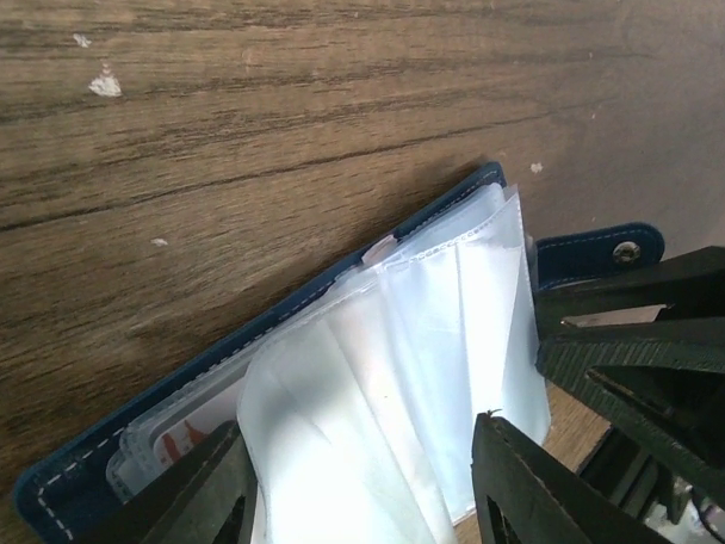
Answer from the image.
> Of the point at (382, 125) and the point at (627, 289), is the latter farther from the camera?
yes
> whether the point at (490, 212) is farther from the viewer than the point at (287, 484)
yes
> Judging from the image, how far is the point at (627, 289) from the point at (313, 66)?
133 mm
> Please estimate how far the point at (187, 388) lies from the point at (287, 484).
33 mm
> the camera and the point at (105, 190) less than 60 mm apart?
no
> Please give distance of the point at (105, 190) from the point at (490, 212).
101 mm
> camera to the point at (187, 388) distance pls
98 mm
